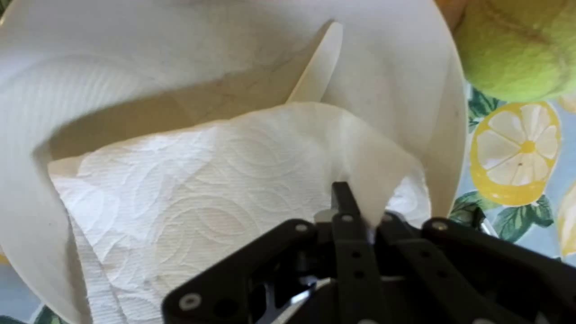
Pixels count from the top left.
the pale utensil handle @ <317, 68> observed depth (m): 0.170
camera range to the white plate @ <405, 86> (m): 0.177
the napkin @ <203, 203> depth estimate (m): 0.160
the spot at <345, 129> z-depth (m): 0.158
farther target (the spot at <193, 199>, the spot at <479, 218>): spot at <479, 218>
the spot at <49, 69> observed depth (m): 0.138
